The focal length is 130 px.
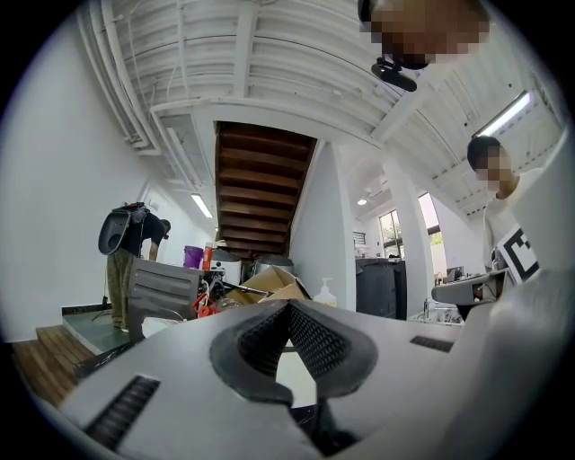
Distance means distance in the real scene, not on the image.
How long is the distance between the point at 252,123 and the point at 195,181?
1.790 meters

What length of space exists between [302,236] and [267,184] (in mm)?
991

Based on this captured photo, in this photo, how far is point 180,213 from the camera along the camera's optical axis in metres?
2.843

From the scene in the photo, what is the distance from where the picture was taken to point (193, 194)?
2509mm

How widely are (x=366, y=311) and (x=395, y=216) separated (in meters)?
8.547

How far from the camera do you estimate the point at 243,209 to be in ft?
7.077

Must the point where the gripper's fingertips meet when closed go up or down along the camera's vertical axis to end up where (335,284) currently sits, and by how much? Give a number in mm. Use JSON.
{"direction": "down", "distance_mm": 424}

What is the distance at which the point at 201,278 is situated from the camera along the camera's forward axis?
0.690 meters

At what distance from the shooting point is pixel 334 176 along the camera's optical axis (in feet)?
4.436

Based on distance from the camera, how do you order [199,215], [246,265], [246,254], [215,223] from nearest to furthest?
[246,265] → [246,254] → [199,215] → [215,223]

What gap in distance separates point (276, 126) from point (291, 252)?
85.55 inches

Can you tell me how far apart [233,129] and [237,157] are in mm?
376

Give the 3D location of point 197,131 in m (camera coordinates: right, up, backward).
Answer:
(-1.146, 1.228, -1.281)

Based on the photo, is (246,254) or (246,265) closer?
(246,265)

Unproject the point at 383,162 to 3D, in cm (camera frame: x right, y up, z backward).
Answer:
(137.6, 98.5, -162.1)

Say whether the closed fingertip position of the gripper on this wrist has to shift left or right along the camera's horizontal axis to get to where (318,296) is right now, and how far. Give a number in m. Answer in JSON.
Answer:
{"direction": "right", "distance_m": 0.132}

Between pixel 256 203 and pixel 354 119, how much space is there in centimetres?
189.0

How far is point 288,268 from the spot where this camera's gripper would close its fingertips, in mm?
1723

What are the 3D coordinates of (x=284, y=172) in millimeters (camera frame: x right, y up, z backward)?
(-65, 834, -1902)

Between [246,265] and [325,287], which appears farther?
[246,265]

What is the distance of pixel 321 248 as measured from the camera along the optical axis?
147.3 cm

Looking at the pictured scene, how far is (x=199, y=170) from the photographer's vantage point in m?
2.122

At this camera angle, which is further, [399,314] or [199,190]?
[199,190]

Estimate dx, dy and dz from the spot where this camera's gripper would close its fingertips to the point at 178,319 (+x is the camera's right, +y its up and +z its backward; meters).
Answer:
(-0.640, -0.462, -0.450)

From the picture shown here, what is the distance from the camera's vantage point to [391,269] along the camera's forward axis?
3.956 ft

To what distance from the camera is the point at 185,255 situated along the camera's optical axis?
3.121ft

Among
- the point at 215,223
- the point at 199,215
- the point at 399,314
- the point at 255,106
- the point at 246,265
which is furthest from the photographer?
the point at 215,223
